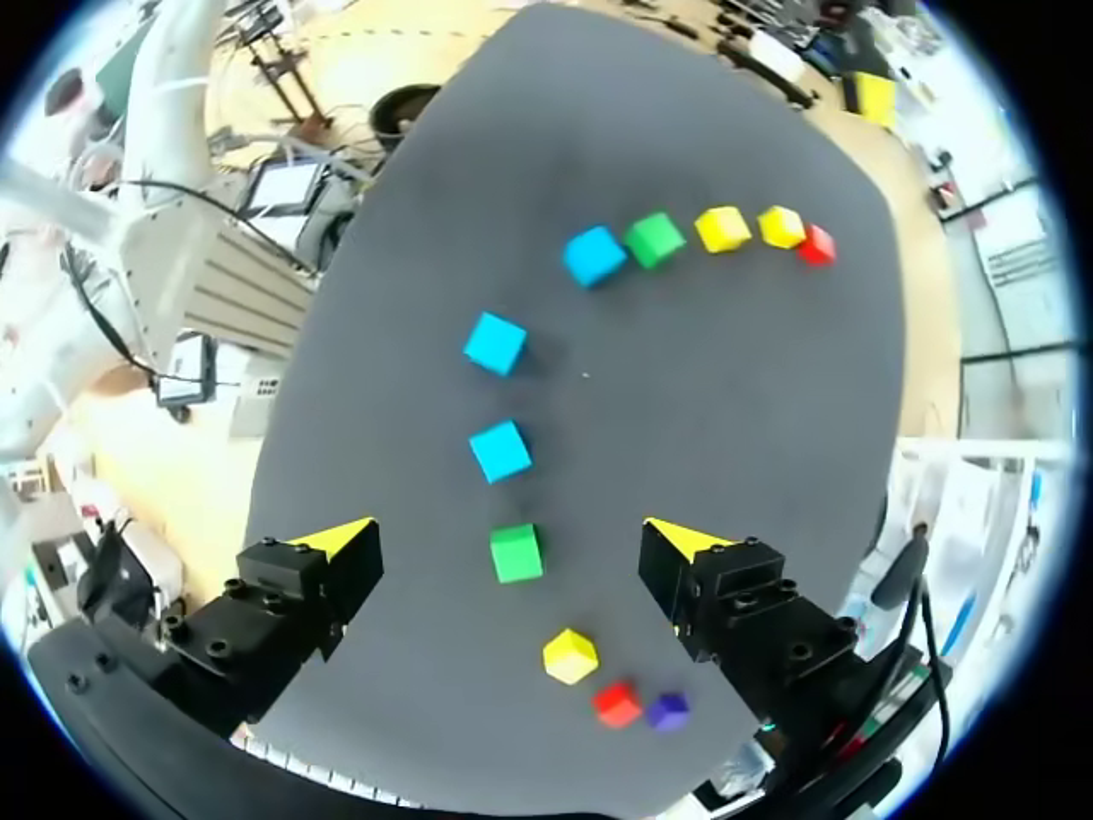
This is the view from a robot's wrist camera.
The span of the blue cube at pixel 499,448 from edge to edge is three centimetres.
